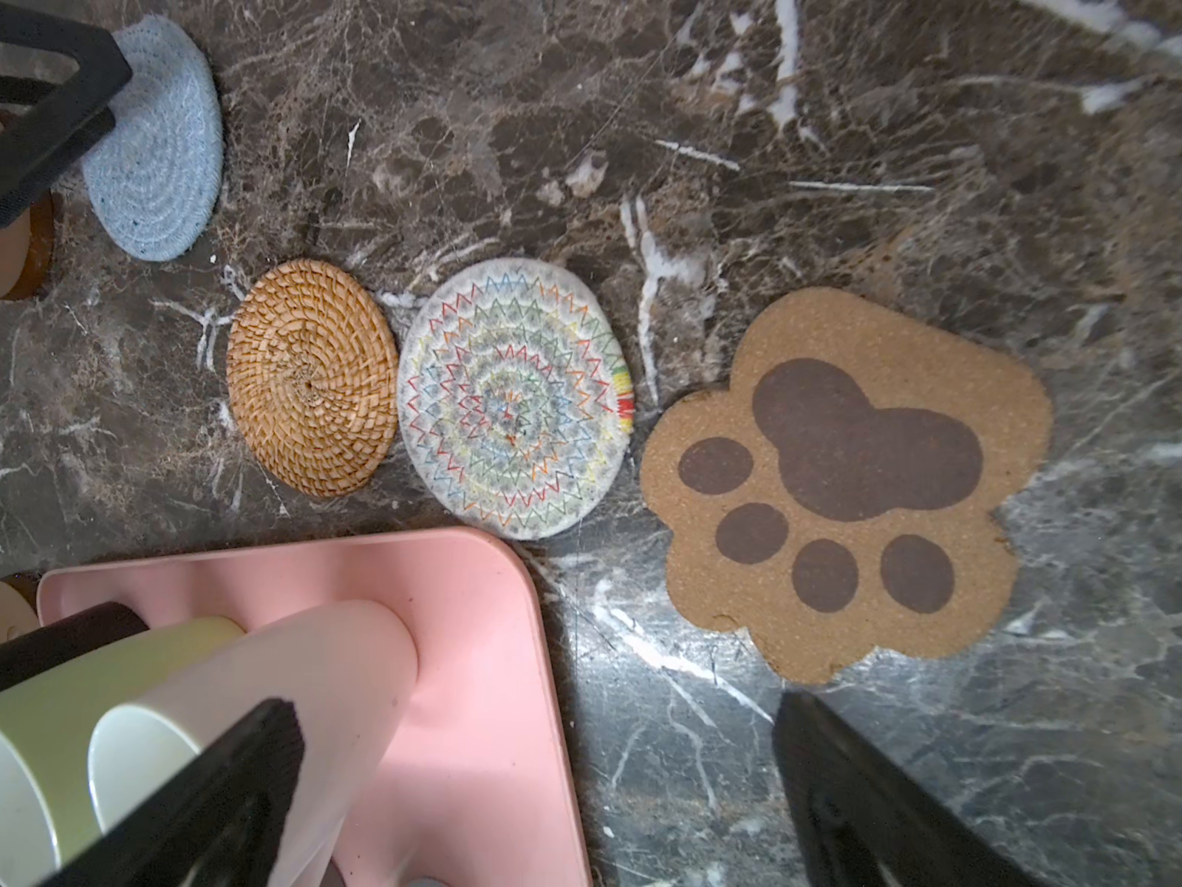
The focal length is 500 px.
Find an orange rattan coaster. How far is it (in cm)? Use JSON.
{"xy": [309, 340], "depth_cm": 23.8}
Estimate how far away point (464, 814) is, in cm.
25.1
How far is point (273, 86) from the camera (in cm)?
23.0
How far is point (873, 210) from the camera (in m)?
0.157
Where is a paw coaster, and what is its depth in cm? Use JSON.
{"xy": [827, 482], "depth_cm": 16.7}
